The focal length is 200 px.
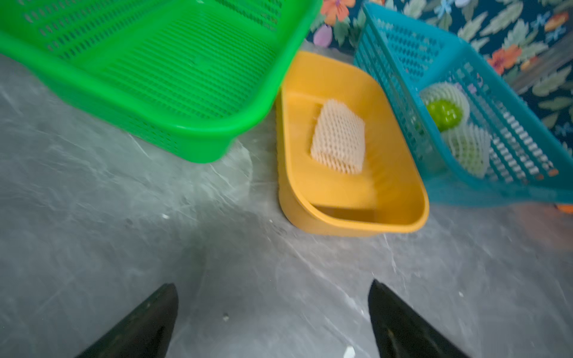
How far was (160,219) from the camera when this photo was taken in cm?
19.4

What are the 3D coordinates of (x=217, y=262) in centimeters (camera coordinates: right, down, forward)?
(-5.7, 7.3, 19.0)

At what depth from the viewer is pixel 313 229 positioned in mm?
211

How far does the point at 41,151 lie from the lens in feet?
0.634

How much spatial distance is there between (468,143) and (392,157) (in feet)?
0.402

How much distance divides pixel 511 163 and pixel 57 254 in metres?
0.586

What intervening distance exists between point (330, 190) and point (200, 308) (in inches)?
7.38

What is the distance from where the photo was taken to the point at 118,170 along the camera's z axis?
20.5 cm

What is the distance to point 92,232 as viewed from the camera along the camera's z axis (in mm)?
174

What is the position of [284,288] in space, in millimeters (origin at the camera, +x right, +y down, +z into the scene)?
(8, 99, 196)

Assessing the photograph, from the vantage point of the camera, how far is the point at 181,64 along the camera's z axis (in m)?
0.299

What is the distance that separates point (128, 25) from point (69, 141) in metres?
0.196

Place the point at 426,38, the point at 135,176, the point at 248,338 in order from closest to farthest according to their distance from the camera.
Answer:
the point at 248,338
the point at 135,176
the point at 426,38

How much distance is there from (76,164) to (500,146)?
602 mm

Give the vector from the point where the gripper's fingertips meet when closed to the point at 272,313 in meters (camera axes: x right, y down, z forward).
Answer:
(-0.004, 0.064, 0.088)

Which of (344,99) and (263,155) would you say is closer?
(263,155)

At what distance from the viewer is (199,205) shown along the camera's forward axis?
0.691 ft

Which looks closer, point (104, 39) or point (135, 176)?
point (135, 176)

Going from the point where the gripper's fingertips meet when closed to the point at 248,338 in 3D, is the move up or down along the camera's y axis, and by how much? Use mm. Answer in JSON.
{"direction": "down", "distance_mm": 75}

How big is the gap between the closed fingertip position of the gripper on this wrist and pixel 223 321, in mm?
107

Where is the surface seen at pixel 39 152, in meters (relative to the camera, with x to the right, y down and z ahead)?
(-0.229, -0.026, 0.192)

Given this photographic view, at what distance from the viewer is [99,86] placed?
13.0 cm

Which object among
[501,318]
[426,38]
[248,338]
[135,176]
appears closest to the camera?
[248,338]

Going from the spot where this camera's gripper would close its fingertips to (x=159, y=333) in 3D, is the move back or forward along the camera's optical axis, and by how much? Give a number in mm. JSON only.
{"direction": "back", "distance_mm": 28}

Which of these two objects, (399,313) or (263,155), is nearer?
(399,313)

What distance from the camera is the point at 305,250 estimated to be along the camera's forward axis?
219mm

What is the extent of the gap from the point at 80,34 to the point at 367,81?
0.391m
